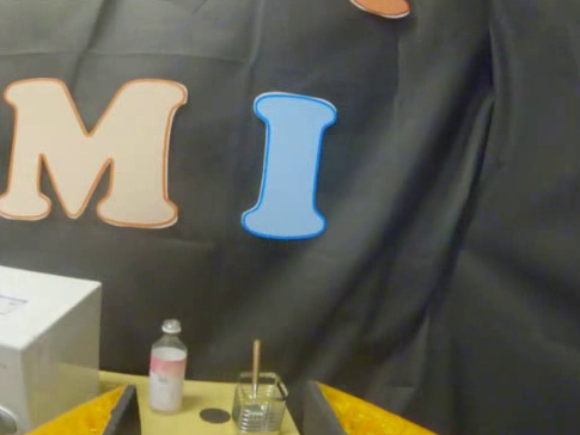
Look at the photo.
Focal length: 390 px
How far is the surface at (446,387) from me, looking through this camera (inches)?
Roughly 29.7in
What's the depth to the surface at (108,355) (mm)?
Roughly 674mm
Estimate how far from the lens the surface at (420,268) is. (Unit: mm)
Roughly 803mm
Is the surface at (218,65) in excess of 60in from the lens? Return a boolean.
False
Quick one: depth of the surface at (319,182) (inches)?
Roughly 29.3in
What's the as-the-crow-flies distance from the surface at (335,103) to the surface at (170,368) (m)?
Roughly 0.637m
